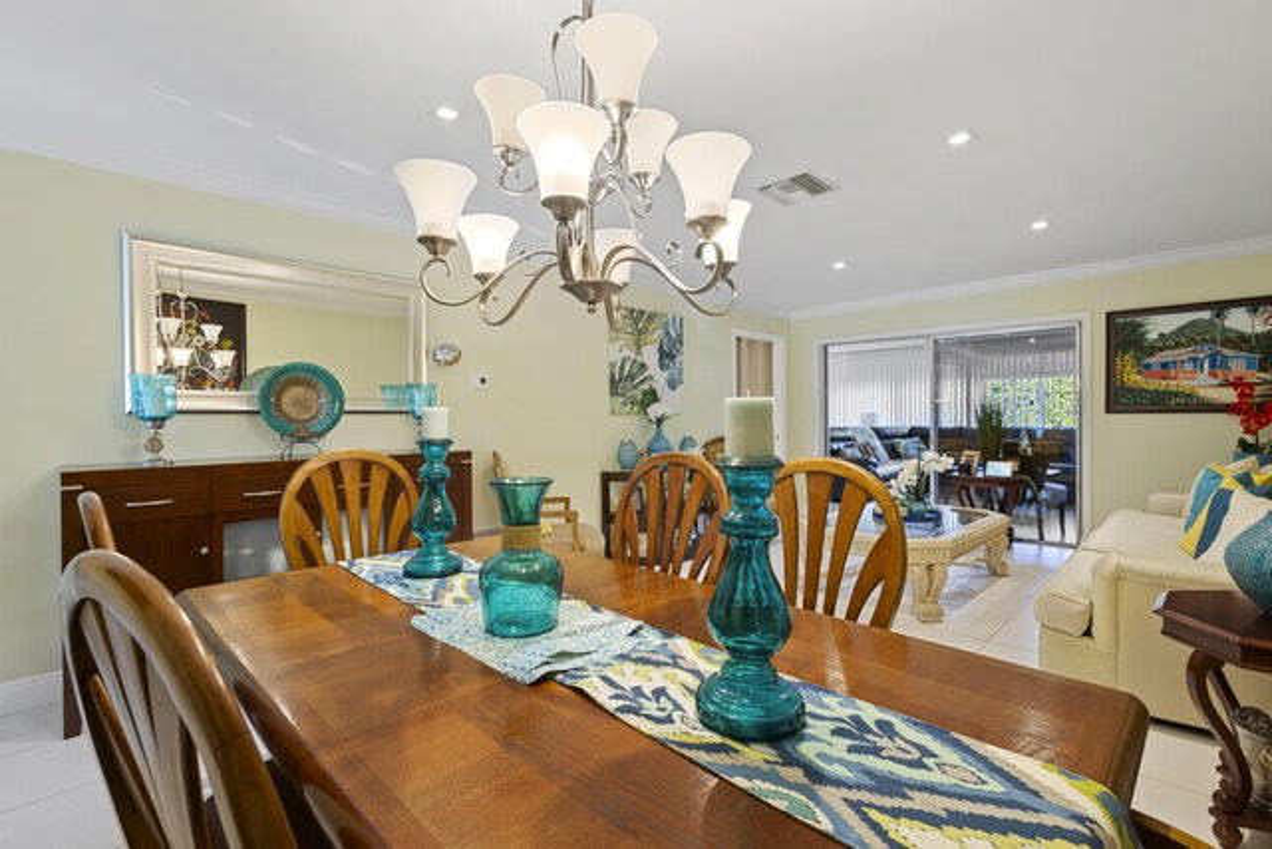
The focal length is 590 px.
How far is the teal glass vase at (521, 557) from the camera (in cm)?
113.3
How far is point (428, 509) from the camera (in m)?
1.567
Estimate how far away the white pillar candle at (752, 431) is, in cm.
81.5
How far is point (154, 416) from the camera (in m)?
2.510
